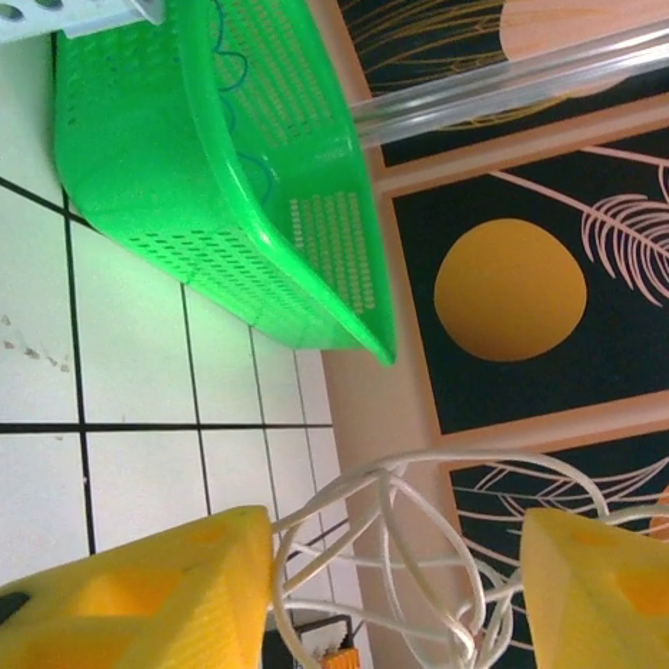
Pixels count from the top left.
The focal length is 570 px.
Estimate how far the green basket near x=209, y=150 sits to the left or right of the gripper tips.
6.8 centimeters left.
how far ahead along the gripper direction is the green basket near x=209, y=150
14.8 centimeters.
